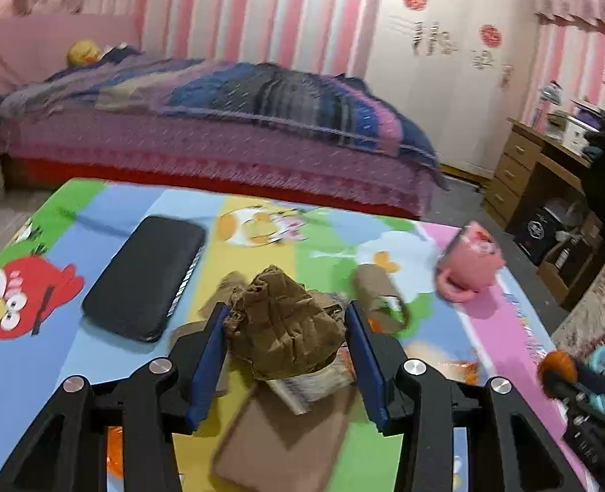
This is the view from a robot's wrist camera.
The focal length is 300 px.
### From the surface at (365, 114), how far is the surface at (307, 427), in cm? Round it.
Around 104 cm

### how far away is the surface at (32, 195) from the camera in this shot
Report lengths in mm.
Around 1058 mm

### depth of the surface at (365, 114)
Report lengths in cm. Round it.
Around 100 cm

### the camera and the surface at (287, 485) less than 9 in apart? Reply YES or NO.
YES

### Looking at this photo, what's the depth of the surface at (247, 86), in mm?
Around 1011 mm

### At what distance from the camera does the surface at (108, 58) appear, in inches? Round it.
Around 64 in

